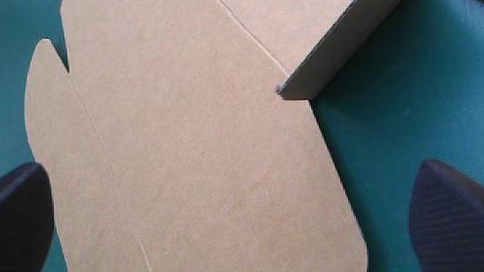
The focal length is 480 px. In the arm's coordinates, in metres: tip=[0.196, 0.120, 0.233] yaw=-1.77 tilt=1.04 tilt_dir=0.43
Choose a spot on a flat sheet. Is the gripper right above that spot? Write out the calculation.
Flat sheet: at (205, 151)
Where the gripper would land: (460, 238)
Gap right in the image: about -0.167 m
Gap up in the image: about 0.066 m
Image right, in the arm's axes = (cos(yaw), sin(yaw)) = (cos(-1.77), sin(-1.77)) = (-0.198, -0.980)
Image up, in the arm's axes = (-sin(yaw), cos(yaw)) = (0.980, -0.198)
Move = gap right * image right + gap up * image up = -0.167 * (-0.198, -0.980) + 0.066 * (0.980, -0.198) = (0.098, 0.151) m
Goal = tip + move = (0.196, 0.120) + (0.098, 0.151) = (0.294, 0.271) m
Distance to move = sqrt(0.098^2 + 0.151^2) = 0.180 m
Lined up (within 0.02 m)? 0.180 >= 0.02, so no
